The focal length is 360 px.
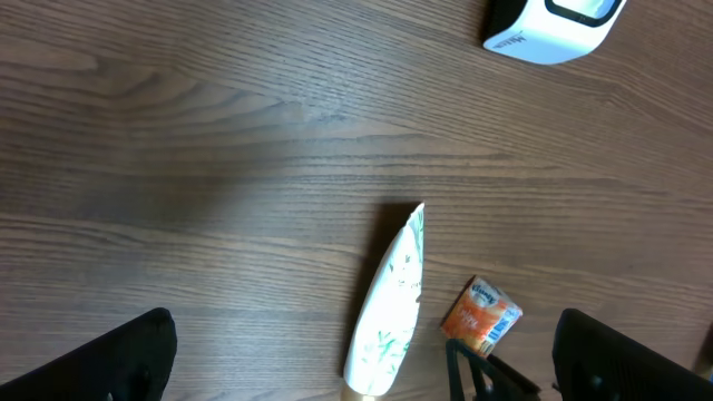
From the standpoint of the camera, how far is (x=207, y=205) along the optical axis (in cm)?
30.3

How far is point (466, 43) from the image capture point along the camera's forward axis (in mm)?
334

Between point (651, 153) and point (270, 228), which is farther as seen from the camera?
point (651, 153)

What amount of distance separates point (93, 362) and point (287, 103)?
26.0 centimetres

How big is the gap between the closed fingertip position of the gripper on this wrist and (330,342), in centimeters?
30.1

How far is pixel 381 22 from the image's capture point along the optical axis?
306mm

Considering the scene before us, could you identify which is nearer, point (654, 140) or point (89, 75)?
point (89, 75)

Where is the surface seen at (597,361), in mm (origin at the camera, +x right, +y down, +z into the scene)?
(51, 34, 76)

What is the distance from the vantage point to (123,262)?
0.294m

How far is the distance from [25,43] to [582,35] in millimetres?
413

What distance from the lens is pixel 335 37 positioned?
0.298m

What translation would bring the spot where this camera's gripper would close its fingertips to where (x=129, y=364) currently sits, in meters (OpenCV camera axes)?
(-0.047, 0.001, -0.020)

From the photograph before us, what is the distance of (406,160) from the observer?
34.6cm

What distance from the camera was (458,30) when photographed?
32.8 cm

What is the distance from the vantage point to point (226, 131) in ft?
0.960

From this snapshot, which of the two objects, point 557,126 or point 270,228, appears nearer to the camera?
point 270,228

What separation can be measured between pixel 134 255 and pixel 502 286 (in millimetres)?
382

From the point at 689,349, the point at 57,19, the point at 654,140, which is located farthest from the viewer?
the point at 689,349

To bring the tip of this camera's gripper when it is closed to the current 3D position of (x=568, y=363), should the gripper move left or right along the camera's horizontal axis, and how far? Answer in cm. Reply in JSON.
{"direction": "right", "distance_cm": 5.2}

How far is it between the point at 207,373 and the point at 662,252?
0.594 metres

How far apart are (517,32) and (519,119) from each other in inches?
4.01

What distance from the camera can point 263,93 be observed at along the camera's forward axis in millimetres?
293

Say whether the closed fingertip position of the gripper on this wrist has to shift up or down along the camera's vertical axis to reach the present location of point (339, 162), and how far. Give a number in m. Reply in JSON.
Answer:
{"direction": "up", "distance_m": 0.069}

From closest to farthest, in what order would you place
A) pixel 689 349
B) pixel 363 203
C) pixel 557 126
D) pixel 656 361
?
pixel 656 361 → pixel 363 203 → pixel 557 126 → pixel 689 349

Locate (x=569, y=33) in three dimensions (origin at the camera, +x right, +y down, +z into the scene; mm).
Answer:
(173, -137, 292)

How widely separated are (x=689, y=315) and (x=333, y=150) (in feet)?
2.054

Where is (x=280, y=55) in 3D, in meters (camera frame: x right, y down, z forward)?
(-0.062, -0.118, 0.289)
